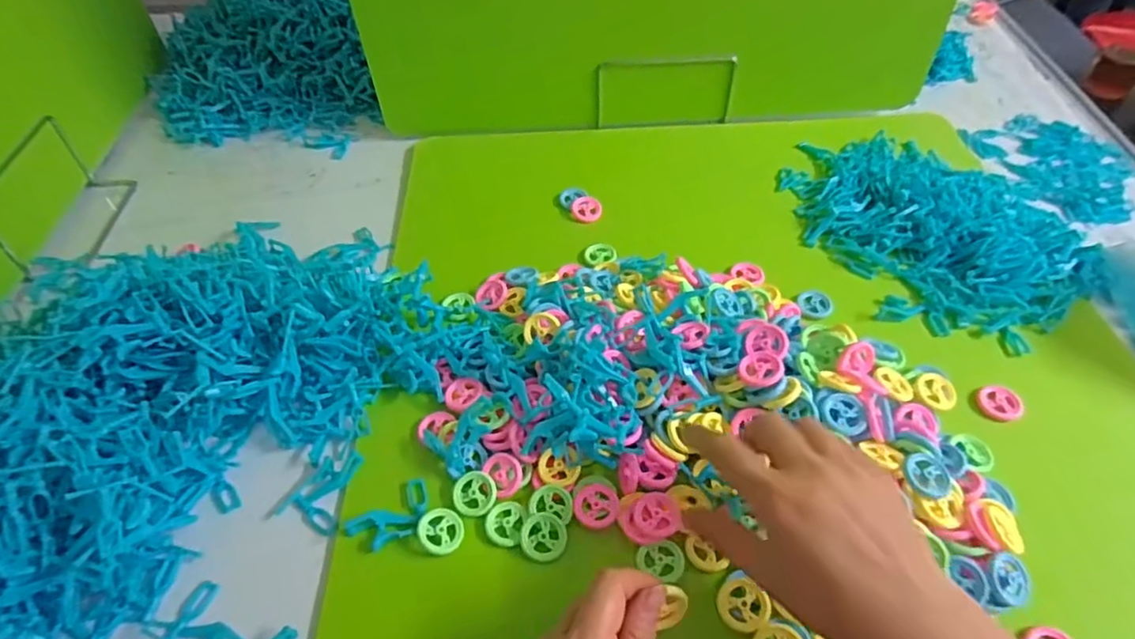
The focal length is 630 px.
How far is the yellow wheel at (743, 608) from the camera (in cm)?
38.1
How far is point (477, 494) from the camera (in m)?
0.429
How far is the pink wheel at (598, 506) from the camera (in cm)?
42.4
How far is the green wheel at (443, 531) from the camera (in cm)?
41.6
